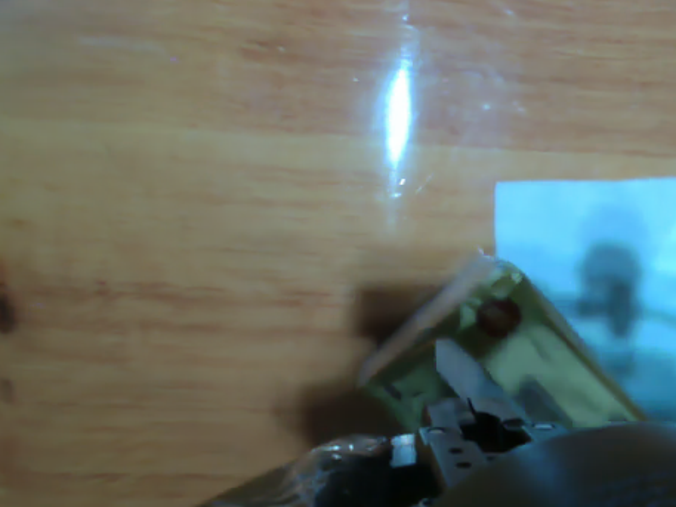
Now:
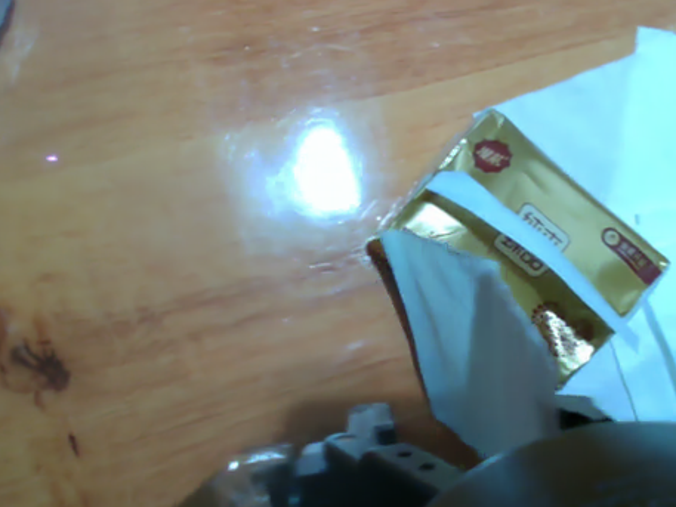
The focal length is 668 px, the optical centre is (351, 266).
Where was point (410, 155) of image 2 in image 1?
[417, 216]
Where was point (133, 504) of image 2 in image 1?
[45, 461]
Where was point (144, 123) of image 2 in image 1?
[153, 96]
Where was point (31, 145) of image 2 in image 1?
[39, 84]
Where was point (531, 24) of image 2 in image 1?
[601, 113]
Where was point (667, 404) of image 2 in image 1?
out of view
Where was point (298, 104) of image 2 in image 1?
[317, 124]
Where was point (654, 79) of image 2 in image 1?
out of view
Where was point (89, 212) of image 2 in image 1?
[75, 171]
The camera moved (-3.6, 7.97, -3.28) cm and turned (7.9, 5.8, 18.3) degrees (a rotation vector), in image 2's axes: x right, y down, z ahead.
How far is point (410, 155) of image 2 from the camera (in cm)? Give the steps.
Match in image 1: (417, 216)
Lens distortion: small
Corrected for the turn = (417, 216) rotated by (-7.9, -5.8, -18.3) degrees = (346, 299)
Shift in y = 299 - 155 = 144 px
Pixels from centre = 299 - 266 = 33 px
Depth = (focal length * move down - pixels from centre * move ahead) / shift = (668 * 7.97 - 33 * (-3.28)) / 144 = (5323.96 - (-108.24)) / 144 = 5432.2 / 144 = 37.7 cm
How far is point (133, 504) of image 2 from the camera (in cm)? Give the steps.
Match in image 1: (45, 461)
Lens distortion: small
Corrected for the turn = (45, 461) rotated by (-7.9, -5.8, -18.3) degrees = (40, 688)
Shift in y = 688 - 504 = 184 px
Pixels from centre = 688 - 266 = 422 px
Depth = (focal length * move down - pixels from centre * move ahead) / shift = (668 * 7.97 - 422 * (-3.28)) / 184 = (5323.96 - (-1384.16)) / 184 = 6708.12 / 184 = 36.5 cm
